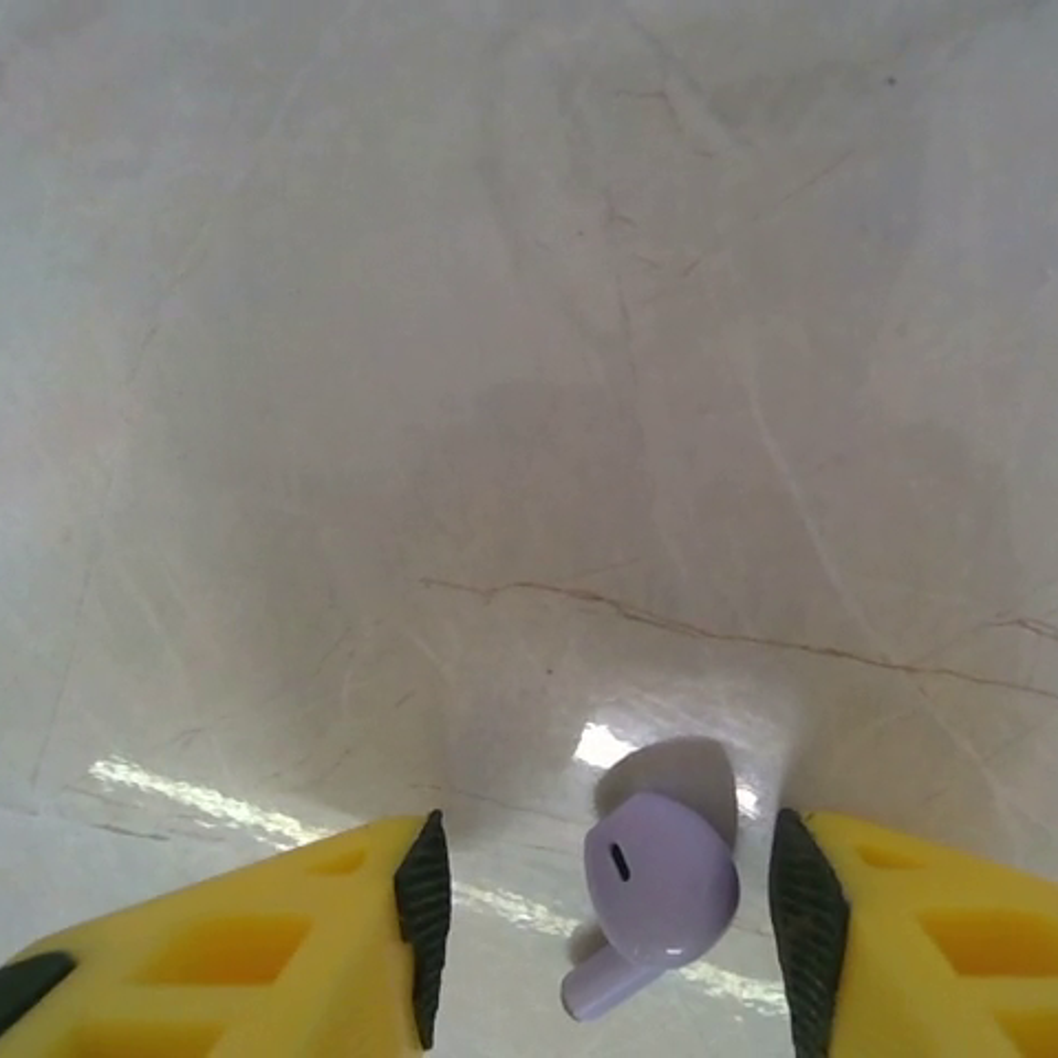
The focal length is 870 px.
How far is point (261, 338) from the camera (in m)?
0.078
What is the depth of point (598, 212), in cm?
7.0
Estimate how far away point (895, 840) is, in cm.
8.0
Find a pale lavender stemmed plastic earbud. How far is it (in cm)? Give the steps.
Pixel: (662, 876)
Edge pixels: (593, 903), (728, 924)
Size in pixels = √((728 - 593)² + (924 - 903)²) = 137 px
Real size ≈ 1.4 cm
Distance from the camera = focal length × real size / size in pixels = 870 × 1.4 / 137 = 8.9 cm
